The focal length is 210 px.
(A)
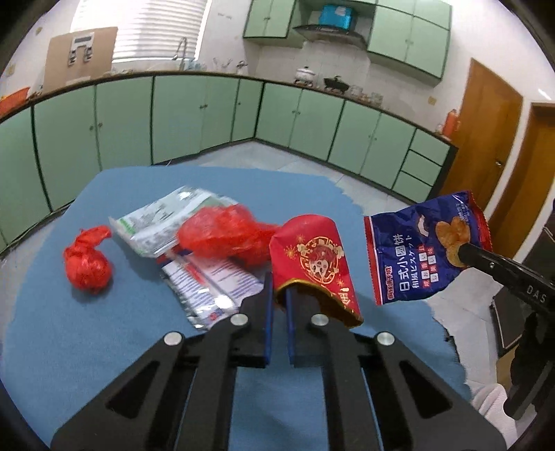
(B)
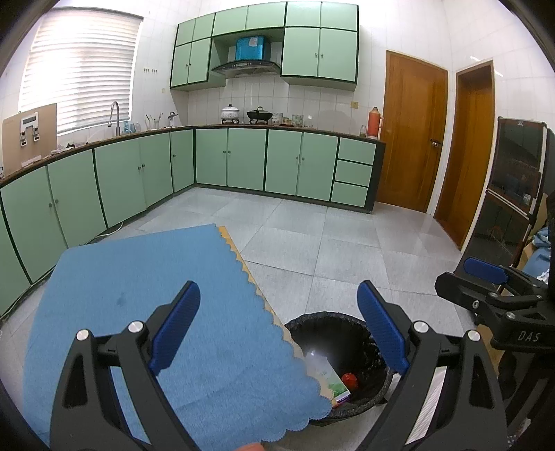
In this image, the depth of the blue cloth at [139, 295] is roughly 339 millimetres.
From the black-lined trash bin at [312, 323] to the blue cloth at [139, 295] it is 474 millimetres.
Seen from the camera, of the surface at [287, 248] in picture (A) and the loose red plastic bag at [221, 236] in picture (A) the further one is the loose red plastic bag at [221, 236] in picture (A).
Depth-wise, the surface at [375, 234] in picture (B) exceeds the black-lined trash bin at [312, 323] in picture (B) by 1188 millimetres.
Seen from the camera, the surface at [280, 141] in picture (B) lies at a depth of 2087 millimetres.
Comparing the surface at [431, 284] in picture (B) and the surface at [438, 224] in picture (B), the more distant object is the surface at [438, 224] in picture (B).
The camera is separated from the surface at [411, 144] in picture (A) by 1624 millimetres.
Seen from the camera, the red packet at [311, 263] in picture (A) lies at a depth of 134 millimetres.
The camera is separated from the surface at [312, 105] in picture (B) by 2327 millimetres.
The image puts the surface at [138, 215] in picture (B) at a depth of 1747 millimetres.
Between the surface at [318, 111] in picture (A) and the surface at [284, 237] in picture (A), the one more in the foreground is the surface at [284, 237] in picture (A).
